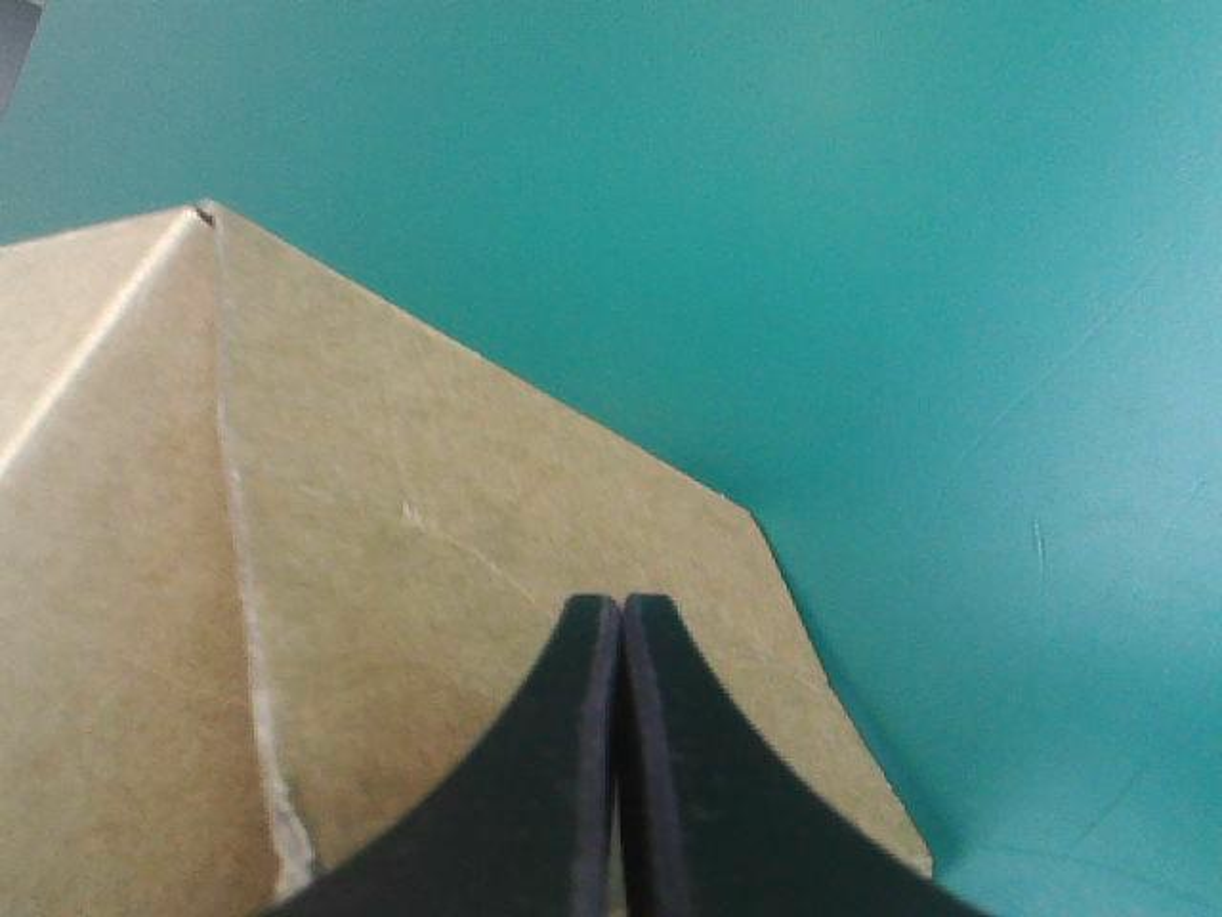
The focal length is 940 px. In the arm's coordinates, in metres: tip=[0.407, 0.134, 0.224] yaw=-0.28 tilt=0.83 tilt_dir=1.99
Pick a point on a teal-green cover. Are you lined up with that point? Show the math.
Teal-green cover: pixel (875, 258)
Where the gripper would land if lowered straight down: (941, 661)
Error right in the image ≈ -0.012 m
Error up in the image ≈ 0.110 m
Image right, in the arm's axes = (cos(yaw), sin(yaw)) = (cos(-0.28), sin(-0.28)) = (0.961, -0.276)
Image up, in the arm's axes = (-sin(yaw), cos(yaw)) = (0.276, 0.961)
Move = error right * image right + error up * image up = -0.012 * (0.961, -0.276) + 0.110 * (0.276, 0.961) = (0.019, 0.109) m
Target = tip + move = (0.407, 0.134) + (0.019, 0.109) = (0.426, 0.243) m
Length of the move = sqrt(0.019^2 + 0.109^2) = 0.111 m
Lined up (within 0.02 m)? 0.111 >= 0.02, so no
